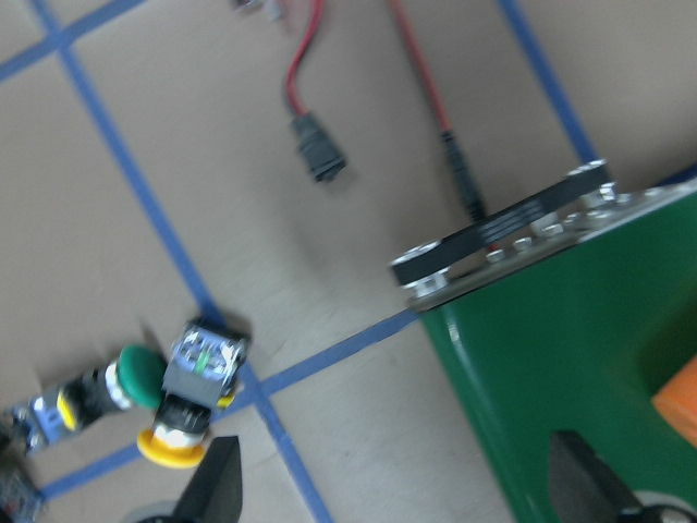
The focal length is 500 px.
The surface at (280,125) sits 0.282 metres from the camera.
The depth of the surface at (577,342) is 0.272 metres.
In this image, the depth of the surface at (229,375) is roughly 0.292 metres.
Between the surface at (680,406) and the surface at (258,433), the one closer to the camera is the surface at (680,406).
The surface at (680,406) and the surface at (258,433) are 0.221 metres apart.
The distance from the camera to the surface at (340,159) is 0.282 metres.
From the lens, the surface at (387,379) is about 0.295 metres away.
